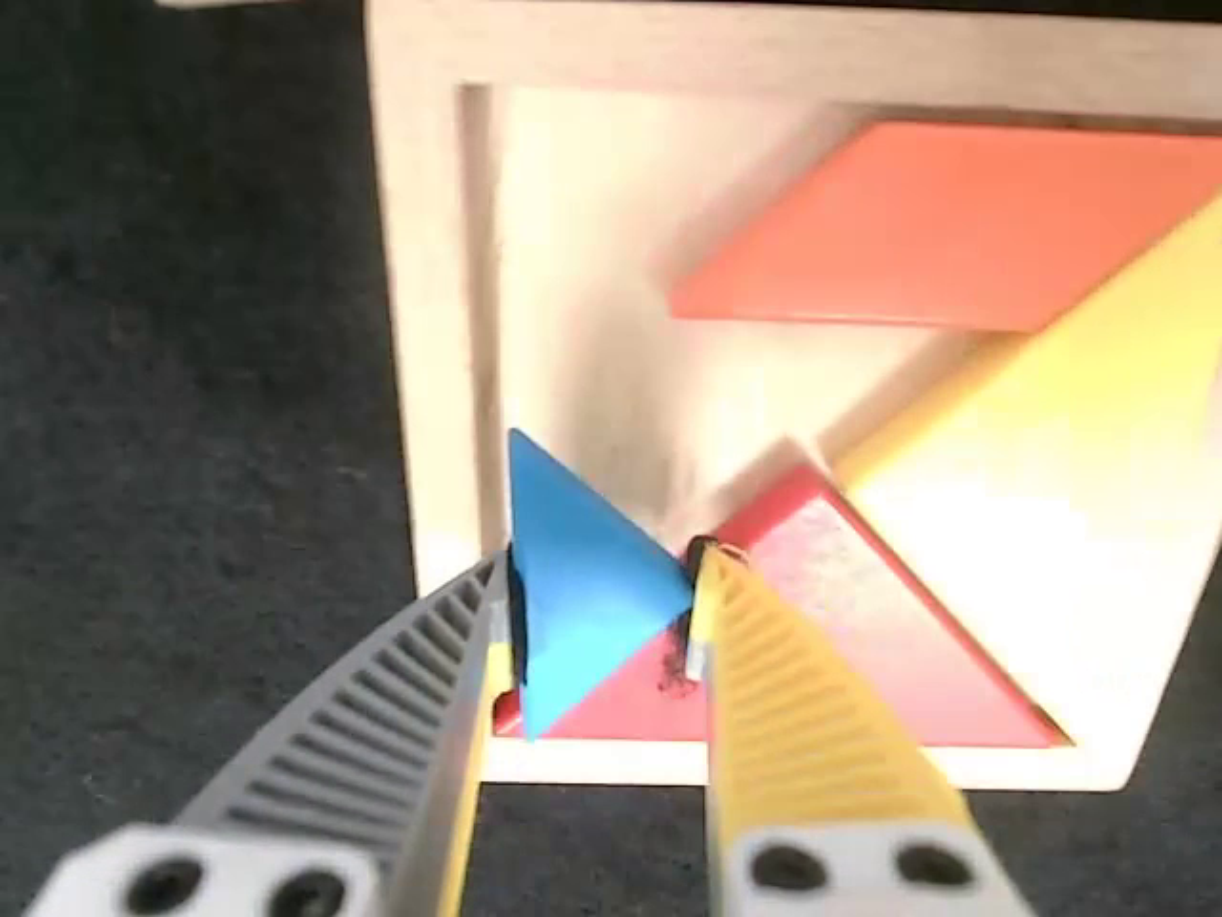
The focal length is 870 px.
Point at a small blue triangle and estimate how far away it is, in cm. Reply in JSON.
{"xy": [573, 612], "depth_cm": 11.0}
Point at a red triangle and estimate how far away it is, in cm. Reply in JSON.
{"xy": [881, 631], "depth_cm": 14.0}
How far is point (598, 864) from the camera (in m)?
0.166
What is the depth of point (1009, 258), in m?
0.112
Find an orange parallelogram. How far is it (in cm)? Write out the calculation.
Location: (953, 228)
Edges: (942, 325), (950, 123)
Size in the image = sqrt((950 - 942)^2 + (325 - 123)^2) = 202 px
True size ≈ 2.5 cm
Distance from the camera = focal length * true size / size in the image = 870 * 2.5 / 202 = 10.8 cm
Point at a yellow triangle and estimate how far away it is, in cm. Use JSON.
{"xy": [1091, 442], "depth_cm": 12.4}
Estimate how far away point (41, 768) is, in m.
0.161
